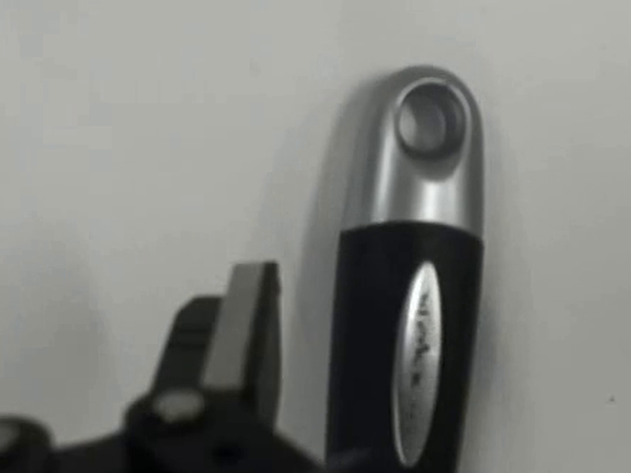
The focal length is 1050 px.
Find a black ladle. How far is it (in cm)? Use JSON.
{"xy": [376, 283], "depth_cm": 20.2}
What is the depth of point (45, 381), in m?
0.21
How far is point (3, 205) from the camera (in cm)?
21.2
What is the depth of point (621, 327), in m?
0.24
